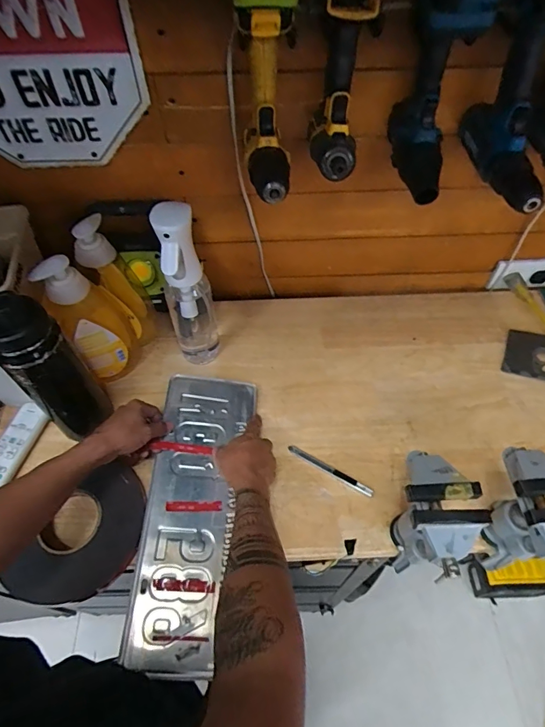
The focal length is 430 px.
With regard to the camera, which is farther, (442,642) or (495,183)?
(442,642)

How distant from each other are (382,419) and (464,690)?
3.246ft

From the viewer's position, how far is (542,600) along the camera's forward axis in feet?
4.12

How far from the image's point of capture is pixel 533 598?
126.7 centimetres

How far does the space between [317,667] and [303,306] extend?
1043mm

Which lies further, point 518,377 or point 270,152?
point 518,377

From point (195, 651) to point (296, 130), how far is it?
690 millimetres

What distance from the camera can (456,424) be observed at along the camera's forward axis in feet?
2.20

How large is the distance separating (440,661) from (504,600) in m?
0.27

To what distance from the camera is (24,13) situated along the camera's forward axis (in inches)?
16.73

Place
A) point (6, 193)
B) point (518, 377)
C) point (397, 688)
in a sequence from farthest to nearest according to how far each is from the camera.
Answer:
point (397, 688) > point (518, 377) > point (6, 193)

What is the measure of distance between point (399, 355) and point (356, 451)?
19.7 cm

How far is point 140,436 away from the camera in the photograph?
568 millimetres

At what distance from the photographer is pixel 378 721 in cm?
110.9

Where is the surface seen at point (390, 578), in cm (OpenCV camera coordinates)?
(35.5, 64.8, 129.6)

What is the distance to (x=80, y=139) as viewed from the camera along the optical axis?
579mm

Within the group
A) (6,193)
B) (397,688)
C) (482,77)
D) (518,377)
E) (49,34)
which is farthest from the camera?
(397,688)

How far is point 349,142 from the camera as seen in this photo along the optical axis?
498 mm

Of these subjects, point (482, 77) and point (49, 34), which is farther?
point (482, 77)

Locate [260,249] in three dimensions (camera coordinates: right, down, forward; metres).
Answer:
(-0.022, -0.206, 0.775)

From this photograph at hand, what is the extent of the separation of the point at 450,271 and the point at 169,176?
1.793 ft

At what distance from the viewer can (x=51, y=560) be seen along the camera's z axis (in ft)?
1.75

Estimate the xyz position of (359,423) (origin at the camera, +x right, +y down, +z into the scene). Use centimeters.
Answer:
(13.6, 9.3, 67.1)
